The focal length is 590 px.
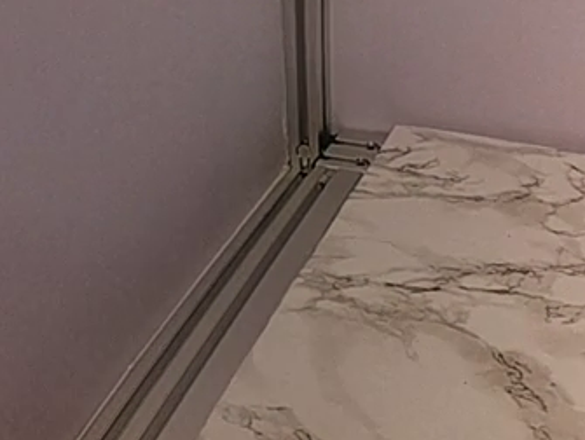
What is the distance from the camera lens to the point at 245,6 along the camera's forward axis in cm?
40.6

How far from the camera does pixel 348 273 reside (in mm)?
334

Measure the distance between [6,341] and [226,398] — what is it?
10.4 cm

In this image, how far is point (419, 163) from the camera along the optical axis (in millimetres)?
437

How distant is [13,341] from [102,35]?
150mm

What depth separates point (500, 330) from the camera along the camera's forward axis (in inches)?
11.26

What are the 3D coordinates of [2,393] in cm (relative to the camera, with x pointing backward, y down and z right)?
(-24.2, 7.8, -13.4)

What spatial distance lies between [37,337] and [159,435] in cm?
7.4

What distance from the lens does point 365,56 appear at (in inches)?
19.16

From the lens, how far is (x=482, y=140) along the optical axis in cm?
46.2

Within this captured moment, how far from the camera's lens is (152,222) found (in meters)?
0.346

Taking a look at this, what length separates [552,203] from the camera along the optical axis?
0.381 meters

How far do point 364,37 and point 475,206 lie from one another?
18.6 centimetres

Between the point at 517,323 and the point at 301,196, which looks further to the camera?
the point at 301,196

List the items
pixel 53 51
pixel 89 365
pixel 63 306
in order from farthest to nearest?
pixel 89 365
pixel 63 306
pixel 53 51

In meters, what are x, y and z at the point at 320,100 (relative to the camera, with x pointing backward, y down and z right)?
(-0.509, -0.104, 0.024)

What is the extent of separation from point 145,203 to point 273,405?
0.143 m

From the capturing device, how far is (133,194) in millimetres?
323

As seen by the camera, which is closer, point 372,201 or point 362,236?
point 362,236

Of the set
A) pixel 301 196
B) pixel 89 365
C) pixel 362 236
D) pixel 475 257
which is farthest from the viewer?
pixel 301 196

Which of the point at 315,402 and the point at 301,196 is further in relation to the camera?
the point at 301,196

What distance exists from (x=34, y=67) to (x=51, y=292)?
0.346 ft

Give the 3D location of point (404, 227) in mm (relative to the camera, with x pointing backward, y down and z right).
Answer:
(-367, 5, 70)
